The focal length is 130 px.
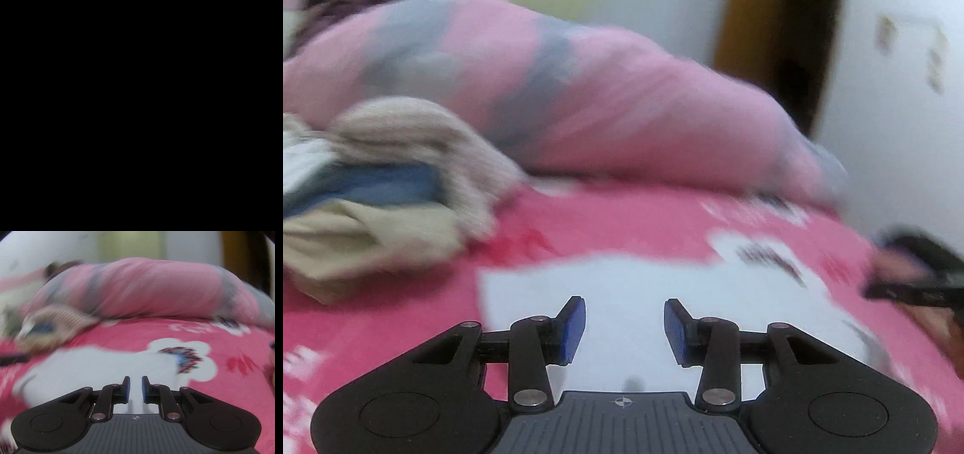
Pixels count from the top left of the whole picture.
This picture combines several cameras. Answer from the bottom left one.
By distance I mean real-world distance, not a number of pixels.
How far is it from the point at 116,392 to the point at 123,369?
162 mm

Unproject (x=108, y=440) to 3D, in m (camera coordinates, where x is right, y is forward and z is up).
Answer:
(-0.011, 0.040, -0.036)

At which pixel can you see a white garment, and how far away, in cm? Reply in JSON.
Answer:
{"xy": [96, 366], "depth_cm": 27.3}

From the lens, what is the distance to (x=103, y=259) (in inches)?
69.78

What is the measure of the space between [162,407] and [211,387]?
7.71 inches

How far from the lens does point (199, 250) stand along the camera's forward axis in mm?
1459

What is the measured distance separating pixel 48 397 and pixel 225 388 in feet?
1.128

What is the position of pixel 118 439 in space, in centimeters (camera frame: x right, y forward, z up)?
(-0.7, 4.1, -3.6)

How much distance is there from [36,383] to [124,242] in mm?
2185

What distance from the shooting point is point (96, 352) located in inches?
12.54

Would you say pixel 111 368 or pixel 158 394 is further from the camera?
pixel 111 368

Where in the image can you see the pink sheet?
[120,337]

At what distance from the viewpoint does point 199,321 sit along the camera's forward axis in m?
0.460

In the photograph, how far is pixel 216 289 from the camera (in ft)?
1.319

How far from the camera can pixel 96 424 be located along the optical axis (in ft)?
0.160

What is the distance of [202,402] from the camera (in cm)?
6.9

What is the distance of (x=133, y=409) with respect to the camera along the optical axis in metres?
0.173

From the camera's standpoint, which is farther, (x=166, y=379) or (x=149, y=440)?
(x=166, y=379)

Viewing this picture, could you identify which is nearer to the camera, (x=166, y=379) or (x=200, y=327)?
(x=166, y=379)
